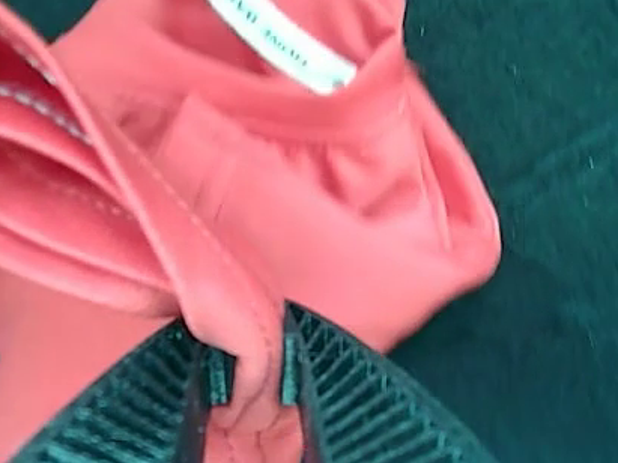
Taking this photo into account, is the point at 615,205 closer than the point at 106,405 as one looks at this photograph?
No

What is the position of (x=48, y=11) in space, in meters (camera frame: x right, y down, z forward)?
(-0.074, -0.063, 0.195)

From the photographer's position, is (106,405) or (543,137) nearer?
(106,405)

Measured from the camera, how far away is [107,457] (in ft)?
0.29

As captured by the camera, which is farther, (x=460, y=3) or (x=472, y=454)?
(x=460, y=3)

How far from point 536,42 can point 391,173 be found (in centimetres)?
5.8

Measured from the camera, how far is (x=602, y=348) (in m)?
0.20

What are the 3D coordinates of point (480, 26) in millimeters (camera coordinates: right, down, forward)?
(48, -58, 191)

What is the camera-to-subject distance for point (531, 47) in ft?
0.63

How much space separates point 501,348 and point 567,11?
3.87 inches

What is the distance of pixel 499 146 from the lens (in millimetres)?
195

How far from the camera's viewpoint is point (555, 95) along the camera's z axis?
0.19 meters

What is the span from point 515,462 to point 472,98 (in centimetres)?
11.0

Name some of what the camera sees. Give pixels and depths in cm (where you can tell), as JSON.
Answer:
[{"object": "red cloth shirt", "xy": [348, 184], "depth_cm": 17.9}, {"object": "white neck label", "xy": [260, 2]}]

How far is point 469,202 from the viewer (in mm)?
180

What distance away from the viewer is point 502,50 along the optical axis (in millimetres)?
192

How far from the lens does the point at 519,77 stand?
193mm

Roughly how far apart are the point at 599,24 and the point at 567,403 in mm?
110
